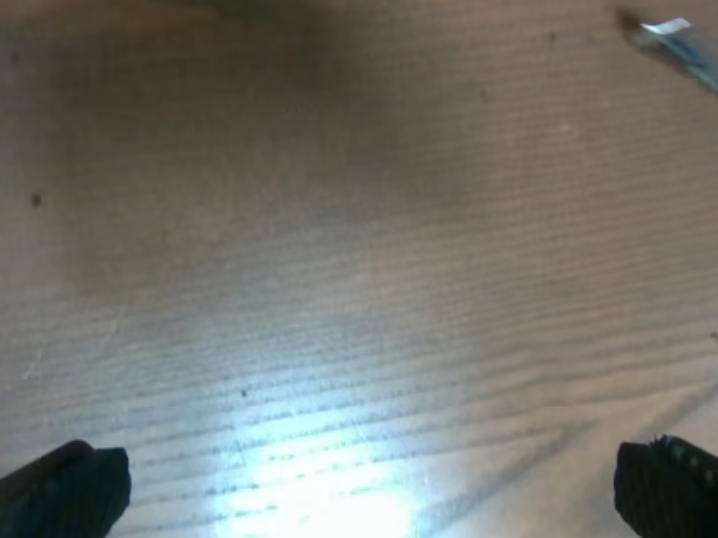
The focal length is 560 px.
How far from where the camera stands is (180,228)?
0.192 meters

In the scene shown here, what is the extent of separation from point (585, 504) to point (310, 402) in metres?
0.135

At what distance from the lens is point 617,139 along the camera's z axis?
231mm

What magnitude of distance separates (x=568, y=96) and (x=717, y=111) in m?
0.077

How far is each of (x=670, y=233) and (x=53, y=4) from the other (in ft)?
0.827

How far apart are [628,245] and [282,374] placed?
6.12 inches

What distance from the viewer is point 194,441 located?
0.650 feet

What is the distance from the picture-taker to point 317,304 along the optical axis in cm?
20.5

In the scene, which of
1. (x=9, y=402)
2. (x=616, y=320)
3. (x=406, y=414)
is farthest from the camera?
(x=616, y=320)

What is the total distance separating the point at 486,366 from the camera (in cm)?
22.4

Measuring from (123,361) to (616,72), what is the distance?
222 millimetres

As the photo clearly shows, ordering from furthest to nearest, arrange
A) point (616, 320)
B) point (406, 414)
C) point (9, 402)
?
point (616, 320), point (406, 414), point (9, 402)

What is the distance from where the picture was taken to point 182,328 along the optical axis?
0.194 metres

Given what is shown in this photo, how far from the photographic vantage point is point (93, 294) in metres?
0.187

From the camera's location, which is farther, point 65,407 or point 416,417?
point 416,417

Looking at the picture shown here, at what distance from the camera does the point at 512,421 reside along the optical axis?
0.229 metres

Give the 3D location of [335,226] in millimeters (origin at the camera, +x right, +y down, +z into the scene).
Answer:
(-8, -16, 205)

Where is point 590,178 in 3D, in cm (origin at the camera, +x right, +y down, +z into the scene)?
(9.7, -3.8, 22.9)

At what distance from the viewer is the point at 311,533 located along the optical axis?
0.212 meters

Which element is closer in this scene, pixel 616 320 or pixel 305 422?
pixel 305 422

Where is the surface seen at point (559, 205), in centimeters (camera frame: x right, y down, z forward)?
(8.3, -2.6, 22.6)

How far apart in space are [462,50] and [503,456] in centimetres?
16.4

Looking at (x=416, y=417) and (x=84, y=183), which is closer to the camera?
(x=84, y=183)
